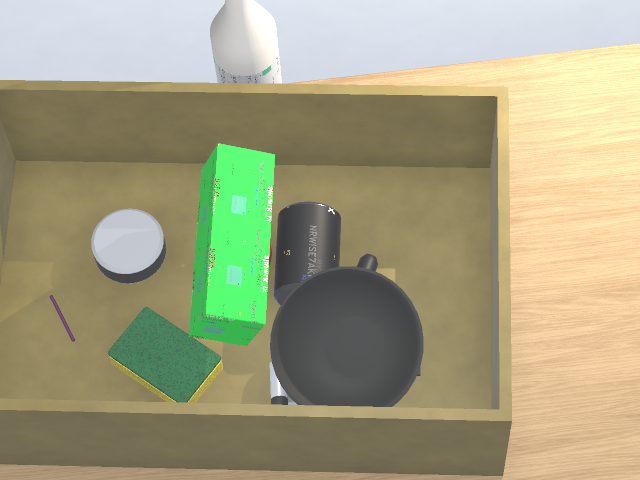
**Question:** Which one is less deep in the scene, the can at [305, 244] or point [206, 61]?
**Answer:** The can at [305, 244].

**Question:** Give me the range from the camera to the box at [232, 245]. (Unit: m)
**Answer:** Approximately 2.00 metres.

**Question:** Compute the depth of point [262, 456] in camera coordinates. (Unit: m)
**Answer:** Approximately 2.01 metres.

